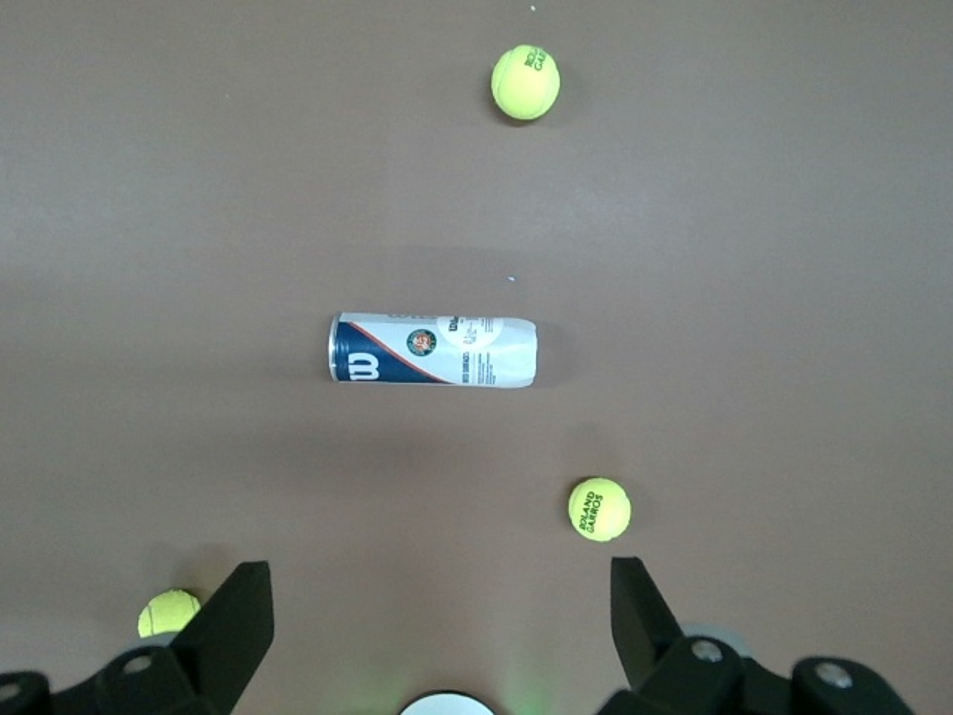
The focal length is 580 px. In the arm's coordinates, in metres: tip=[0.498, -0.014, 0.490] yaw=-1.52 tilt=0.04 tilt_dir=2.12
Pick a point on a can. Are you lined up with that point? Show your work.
Can: pixel (465, 350)
Spot straight below the gripper: (480, 361)
Error right in the image ≈ -0.014 m
Error up in the image ≈ 0.012 m
Image right, in the arm's axes = (cos(yaw), sin(yaw)) = (cos(-1.52), sin(-1.52)) = (0.051, -0.999)
Image up, in the arm's axes = (-sin(yaw), cos(yaw)) = (0.999, 0.051)
Move = error right × image right + error up × image up = -0.014 × (0.051, -0.999) + 0.012 × (0.999, 0.051) = (0.011, 0.015) m
Target = tip + move = (0.498, -0.014) + (0.011, 0.015) = (0.509, 0.001) m
Length of the move = √(0.011² + 0.015²) = 0.019 m
Lined up (within 0.02 m)? 0.019 < 0.02, so yes
